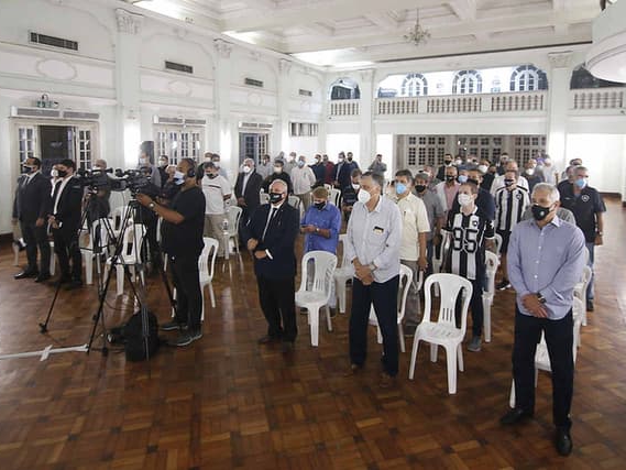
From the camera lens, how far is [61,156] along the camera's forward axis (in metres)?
9.86

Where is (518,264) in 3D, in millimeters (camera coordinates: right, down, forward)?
(1258, 182, 3121)

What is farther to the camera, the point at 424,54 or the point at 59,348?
the point at 424,54

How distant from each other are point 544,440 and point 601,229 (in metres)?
3.21

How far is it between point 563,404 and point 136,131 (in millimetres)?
10078

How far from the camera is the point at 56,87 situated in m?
9.46

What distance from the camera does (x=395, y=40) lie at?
1409 cm

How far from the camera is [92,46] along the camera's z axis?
10.0 meters

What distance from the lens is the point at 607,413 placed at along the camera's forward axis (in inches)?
133

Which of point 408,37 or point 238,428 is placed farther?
point 408,37

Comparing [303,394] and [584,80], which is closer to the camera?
[303,394]

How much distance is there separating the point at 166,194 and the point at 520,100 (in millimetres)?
12465

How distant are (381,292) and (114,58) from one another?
9.04 meters

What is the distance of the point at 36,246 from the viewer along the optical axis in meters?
7.03

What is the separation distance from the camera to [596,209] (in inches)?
211

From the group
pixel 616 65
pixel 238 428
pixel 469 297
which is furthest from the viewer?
pixel 616 65

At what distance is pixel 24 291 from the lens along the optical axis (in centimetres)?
619

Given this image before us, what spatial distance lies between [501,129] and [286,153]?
6.59 meters

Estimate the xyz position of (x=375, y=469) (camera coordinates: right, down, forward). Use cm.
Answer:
(35, 129, 282)

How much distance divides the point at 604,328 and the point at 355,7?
8.30 m

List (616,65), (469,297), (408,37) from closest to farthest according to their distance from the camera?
(469,297)
(616,65)
(408,37)

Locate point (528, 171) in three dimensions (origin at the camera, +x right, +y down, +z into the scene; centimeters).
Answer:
(324, -96, 766)

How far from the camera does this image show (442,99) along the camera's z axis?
16195 mm
